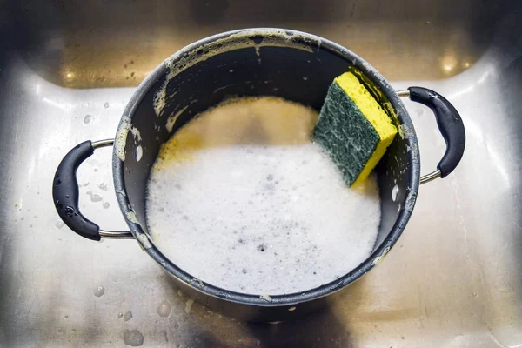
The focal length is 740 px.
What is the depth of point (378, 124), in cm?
60.7
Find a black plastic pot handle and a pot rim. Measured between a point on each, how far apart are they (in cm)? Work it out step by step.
Black plastic pot handle: pixel (72, 193), depth ≈ 56.5 cm
Pot rim: pixel (266, 297), depth ≈ 54.5 cm
Difference across the image ≈ 16.7 cm
Depth difference = 56.5 − 54.5 = 2.0 cm
Distance = √(difference across the image² + depth difference²) = √(16.7² + 2.0²) = 16.8 cm
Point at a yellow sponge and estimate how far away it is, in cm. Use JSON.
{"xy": [353, 128], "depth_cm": 63.8}
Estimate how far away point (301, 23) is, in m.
0.773
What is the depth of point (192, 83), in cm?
66.8
